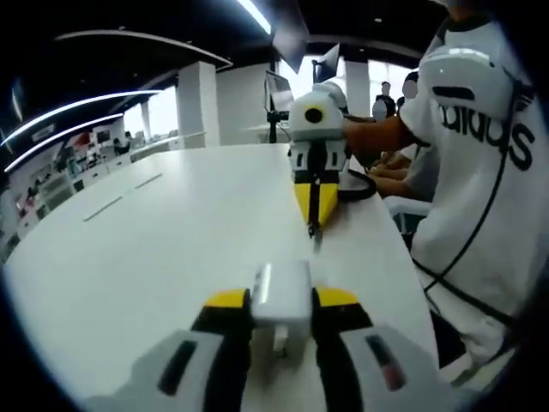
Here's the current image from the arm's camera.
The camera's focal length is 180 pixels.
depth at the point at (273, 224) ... 22.3 cm
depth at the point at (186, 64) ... 312.3 cm
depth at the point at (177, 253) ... 17.3 cm
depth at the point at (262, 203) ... 27.4 cm
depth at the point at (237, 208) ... 26.4 cm
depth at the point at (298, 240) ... 19.2 cm
